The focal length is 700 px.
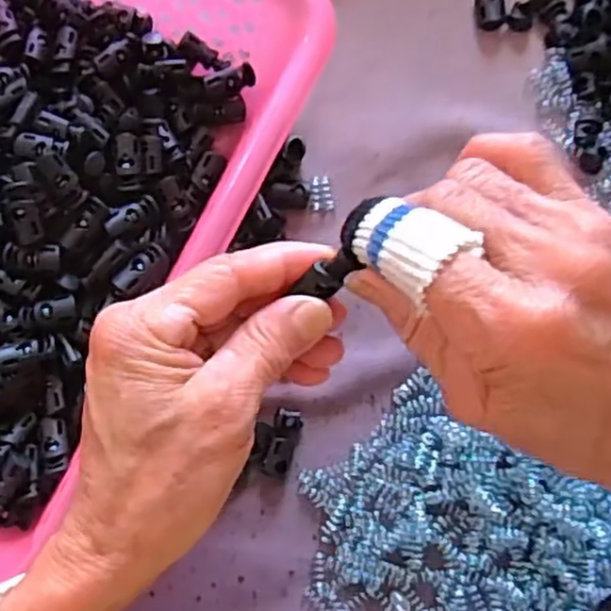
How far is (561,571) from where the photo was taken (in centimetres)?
34.2

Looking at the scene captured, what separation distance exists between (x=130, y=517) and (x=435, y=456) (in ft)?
0.612

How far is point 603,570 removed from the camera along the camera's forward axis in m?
0.342

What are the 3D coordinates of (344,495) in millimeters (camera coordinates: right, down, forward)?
(17, 94, 350)

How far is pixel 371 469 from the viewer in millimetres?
353

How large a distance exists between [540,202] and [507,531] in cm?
18.9

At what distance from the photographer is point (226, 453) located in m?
0.214

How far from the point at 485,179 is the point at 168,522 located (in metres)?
0.145

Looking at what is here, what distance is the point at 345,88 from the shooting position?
1.262 feet

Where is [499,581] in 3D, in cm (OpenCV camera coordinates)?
(8.9, 13.2, 35.1)

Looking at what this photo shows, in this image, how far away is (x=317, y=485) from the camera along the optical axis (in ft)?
1.146

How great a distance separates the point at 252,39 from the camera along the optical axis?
347mm

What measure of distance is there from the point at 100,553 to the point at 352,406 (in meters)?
0.175

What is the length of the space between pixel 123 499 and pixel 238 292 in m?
0.076

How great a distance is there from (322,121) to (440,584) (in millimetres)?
240

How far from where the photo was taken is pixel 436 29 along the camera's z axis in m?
0.390

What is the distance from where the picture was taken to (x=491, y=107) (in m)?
0.383

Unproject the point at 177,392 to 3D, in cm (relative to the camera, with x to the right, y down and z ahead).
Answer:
(-4.0, 2.7, 21.1)
